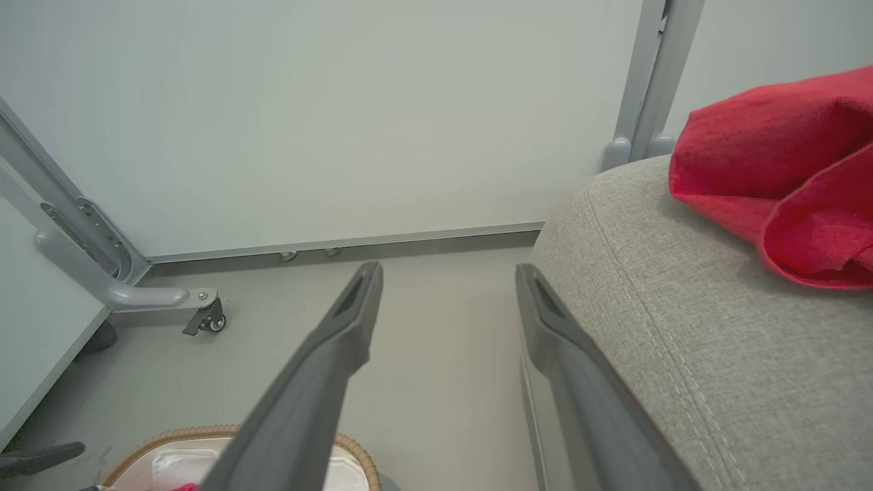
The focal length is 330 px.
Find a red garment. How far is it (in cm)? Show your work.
Position in the image: (771, 164)
Endpoints: (771, 85), (771, 268)
Size in pixels = 268 − 85 = 183 px
Physical size ≈ 8.7 cm
Distance from the camera = focal length × physical size ÷ size in pixels = 330 × 8.7 ÷ 183 = 15.7 cm
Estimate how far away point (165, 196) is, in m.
0.60
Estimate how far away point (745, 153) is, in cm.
16.3
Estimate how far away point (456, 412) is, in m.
0.47
